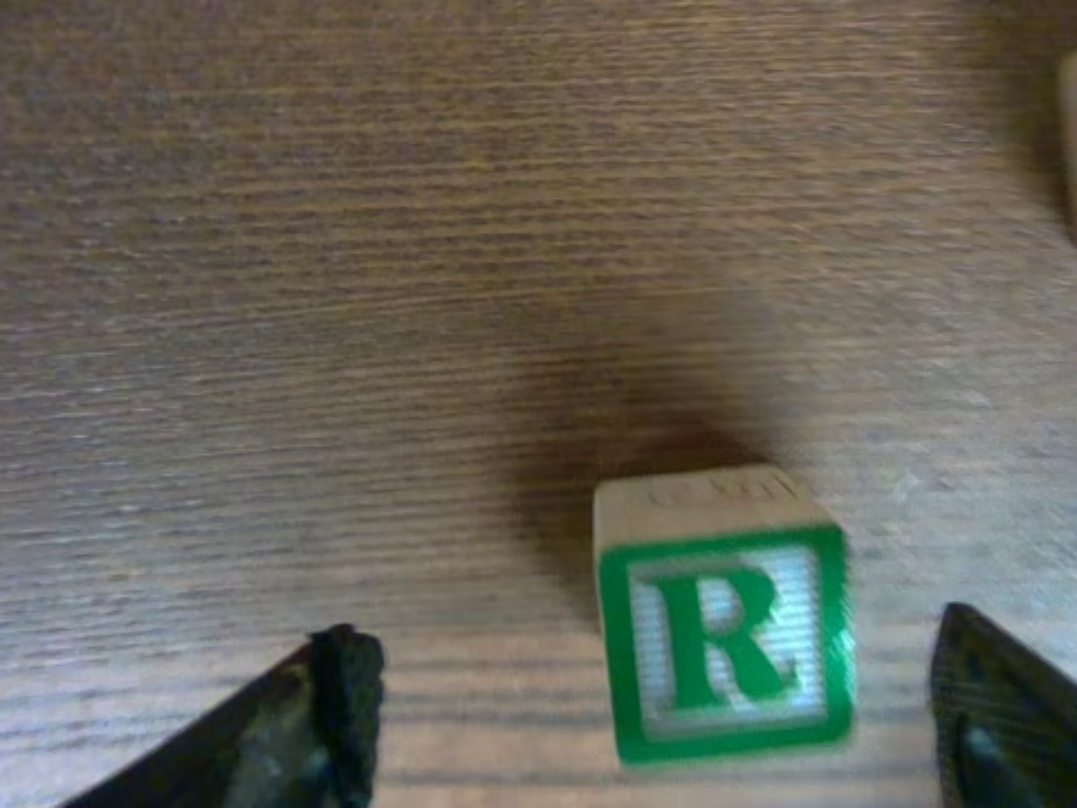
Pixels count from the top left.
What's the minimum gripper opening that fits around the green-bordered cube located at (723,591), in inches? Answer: 1.2 inches
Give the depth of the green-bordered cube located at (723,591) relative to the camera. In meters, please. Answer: 0.087 meters
